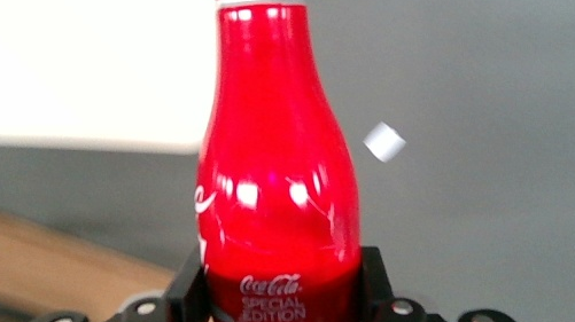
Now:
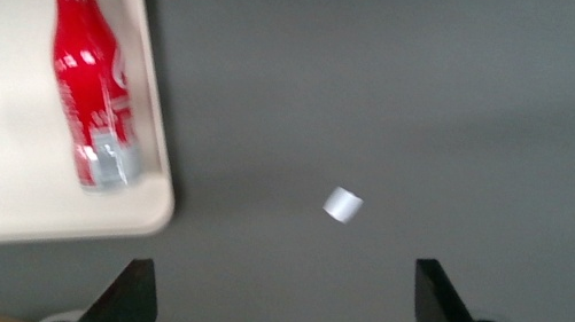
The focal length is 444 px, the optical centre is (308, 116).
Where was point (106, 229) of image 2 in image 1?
[147, 147]
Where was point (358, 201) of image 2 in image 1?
[404, 143]
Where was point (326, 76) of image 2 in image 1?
[393, 12]
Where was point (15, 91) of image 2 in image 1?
out of view
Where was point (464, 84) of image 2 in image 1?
[526, 36]
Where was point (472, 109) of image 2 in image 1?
[529, 62]
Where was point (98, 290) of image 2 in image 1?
[131, 208]
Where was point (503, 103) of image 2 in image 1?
[560, 60]
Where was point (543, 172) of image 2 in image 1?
out of view
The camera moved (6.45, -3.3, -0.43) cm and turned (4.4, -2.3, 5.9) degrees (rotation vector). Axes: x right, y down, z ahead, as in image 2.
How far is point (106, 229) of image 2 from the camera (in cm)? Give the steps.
Same point in image 1: (147, 147)
Lens distortion: small
With the camera's turn undone = (147, 147) rotated by (-4.4, 2.3, -5.9) degrees = (171, 196)
Shift in x = 171 - 106 = 65 px
Pixels from centre = 171 - 308 = -137 px
Depth = (focal length * move right - pixels from centre * move ahead) / shift = (444 * 6.45 - (-137) * (-0.43)) / 65 = (2863.8 - 58.91) / 65 = 2804.89 / 65 = 43.2 cm
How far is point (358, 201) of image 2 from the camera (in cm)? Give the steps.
Same point in image 1: (404, 143)
Lens distortion: small
With the camera's turn undone = (404, 143) rotated by (-4.4, 2.3, -5.9) degrees = (428, 167)
Shift in x = 428 - 358 = 70 px
Pixels from centre = 428 - 308 = 120 px
Depth = (focal length * move right - pixels from centre * move ahead) / shift = (444 * 6.45 - 120 * (-0.43)) / 70 = (2863.8 - (-51.6)) / 70 = 2915.4 / 70 = 41.6 cm
